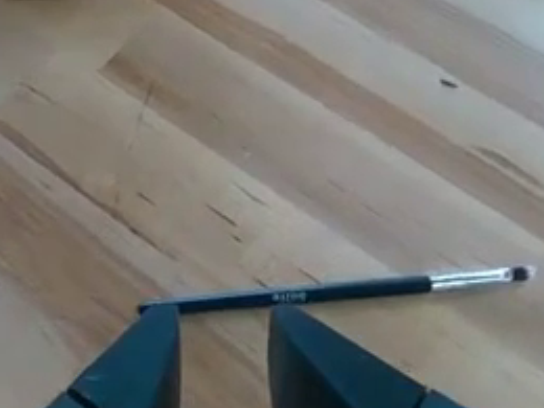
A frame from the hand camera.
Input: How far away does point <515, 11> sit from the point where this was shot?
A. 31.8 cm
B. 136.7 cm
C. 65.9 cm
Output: A
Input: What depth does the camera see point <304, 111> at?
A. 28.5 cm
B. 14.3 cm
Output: A
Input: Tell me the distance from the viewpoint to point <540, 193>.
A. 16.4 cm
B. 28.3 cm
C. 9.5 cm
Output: B
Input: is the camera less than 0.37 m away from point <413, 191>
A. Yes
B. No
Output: A
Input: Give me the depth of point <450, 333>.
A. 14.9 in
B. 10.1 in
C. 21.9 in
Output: B
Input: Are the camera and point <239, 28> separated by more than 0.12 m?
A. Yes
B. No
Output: A
